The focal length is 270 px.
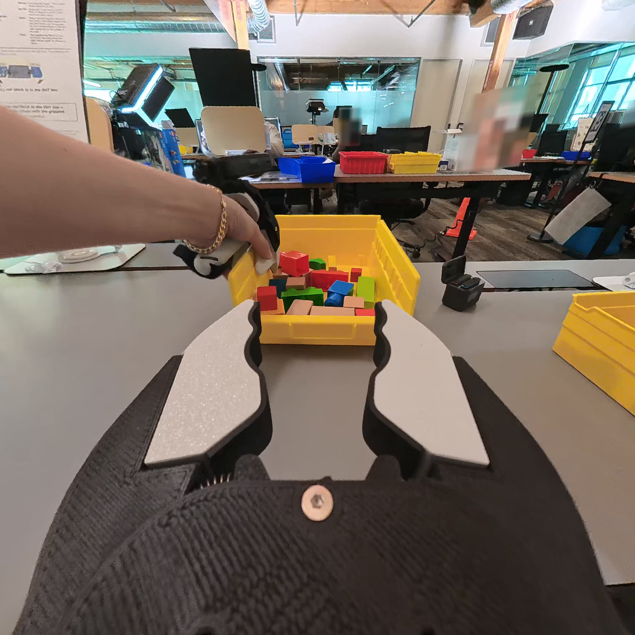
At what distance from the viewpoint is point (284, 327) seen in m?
0.316

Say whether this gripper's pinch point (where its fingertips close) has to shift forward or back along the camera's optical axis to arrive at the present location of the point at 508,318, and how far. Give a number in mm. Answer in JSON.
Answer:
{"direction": "forward", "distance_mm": 380}

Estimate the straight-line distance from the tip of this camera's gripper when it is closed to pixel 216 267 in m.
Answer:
0.215

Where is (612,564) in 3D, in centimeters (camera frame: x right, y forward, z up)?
(24.6, 22.2, -20.6)

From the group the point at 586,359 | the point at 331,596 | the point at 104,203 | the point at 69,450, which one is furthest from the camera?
the point at 586,359

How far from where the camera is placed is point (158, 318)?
412 mm

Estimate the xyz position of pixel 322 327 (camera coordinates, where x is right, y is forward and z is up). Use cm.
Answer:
(0.6, 31.3, -1.2)

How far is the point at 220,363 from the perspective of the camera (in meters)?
0.087

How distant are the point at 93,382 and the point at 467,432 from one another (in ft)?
1.243

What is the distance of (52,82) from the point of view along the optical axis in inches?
17.72

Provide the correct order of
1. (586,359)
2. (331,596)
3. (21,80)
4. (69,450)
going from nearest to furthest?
(331,596), (69,450), (586,359), (21,80)

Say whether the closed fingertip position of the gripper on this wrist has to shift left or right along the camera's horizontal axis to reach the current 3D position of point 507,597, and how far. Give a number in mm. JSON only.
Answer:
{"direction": "right", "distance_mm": 28}

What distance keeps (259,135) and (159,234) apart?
1.680 m

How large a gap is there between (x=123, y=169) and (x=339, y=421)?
10.98 inches

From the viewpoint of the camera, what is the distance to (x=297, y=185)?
1.569 meters

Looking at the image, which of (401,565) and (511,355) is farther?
(511,355)

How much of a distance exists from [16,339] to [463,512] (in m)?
0.546

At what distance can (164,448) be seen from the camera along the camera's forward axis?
0.206 feet

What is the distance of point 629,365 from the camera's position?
33.9 centimetres

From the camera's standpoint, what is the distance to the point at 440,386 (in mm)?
79

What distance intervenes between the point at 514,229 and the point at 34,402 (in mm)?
4246

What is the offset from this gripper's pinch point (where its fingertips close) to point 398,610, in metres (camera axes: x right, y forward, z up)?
(0.011, -0.107, -0.050)

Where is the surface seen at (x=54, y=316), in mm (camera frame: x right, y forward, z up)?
(-413, 417, 2)

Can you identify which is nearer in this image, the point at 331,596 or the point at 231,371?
the point at 331,596

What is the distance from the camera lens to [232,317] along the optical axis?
111 millimetres

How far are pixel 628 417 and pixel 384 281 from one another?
1.171ft

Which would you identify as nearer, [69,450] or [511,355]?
[69,450]
